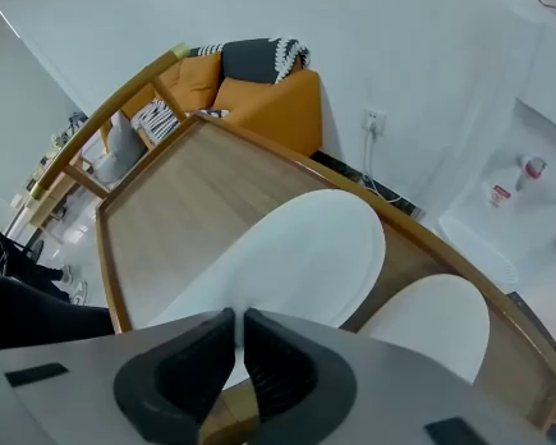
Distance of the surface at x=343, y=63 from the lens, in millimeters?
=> 540
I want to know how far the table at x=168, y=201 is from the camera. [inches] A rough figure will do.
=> 10
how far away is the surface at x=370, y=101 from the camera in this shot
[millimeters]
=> 590
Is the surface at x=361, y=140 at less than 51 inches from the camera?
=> Yes.
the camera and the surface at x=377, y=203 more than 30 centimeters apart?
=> No.
